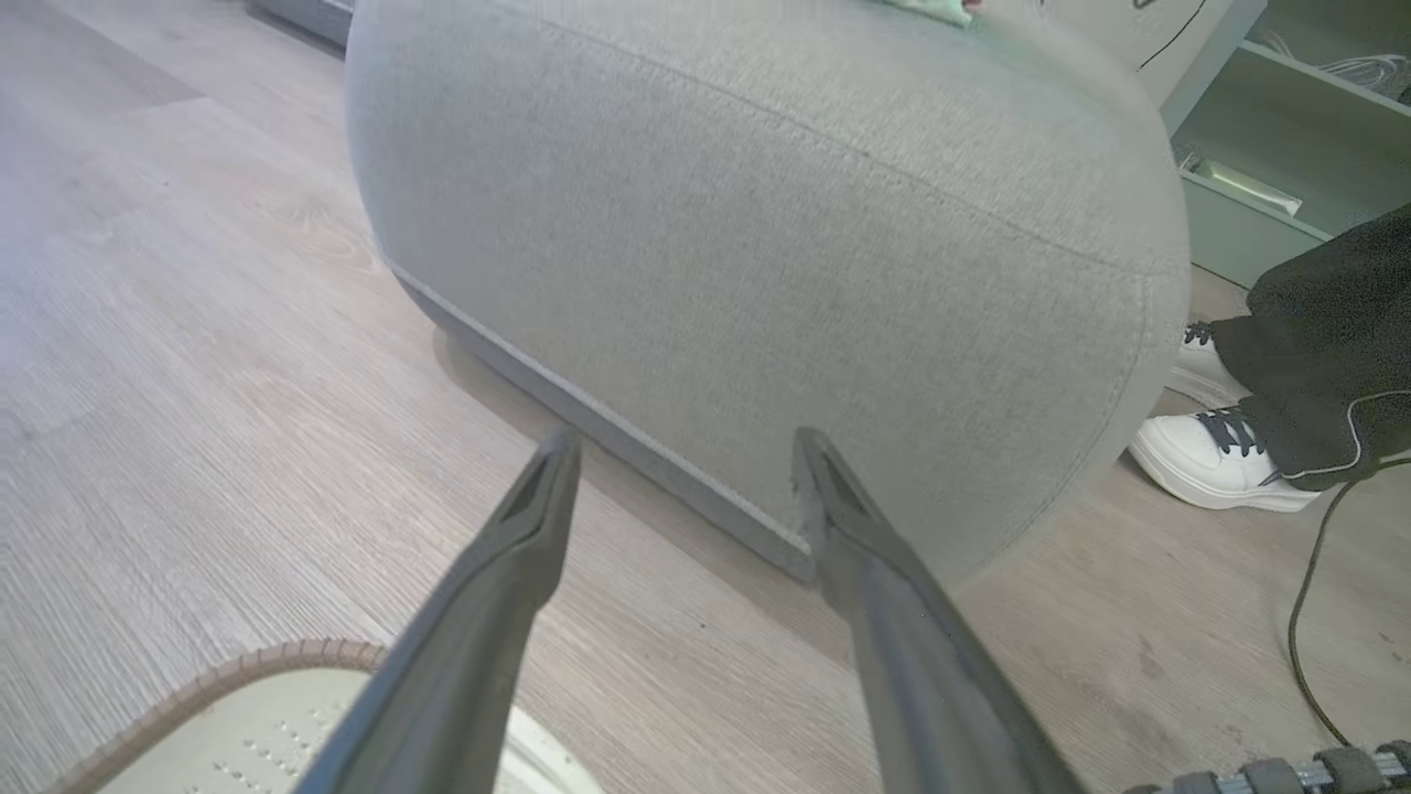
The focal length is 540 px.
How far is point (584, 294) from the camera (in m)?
0.331
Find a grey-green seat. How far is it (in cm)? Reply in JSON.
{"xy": [772, 221], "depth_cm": 24.9}
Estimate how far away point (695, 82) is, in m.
0.253
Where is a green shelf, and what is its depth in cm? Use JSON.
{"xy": [1267, 167], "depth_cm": 115.8}
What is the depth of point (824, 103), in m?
0.240
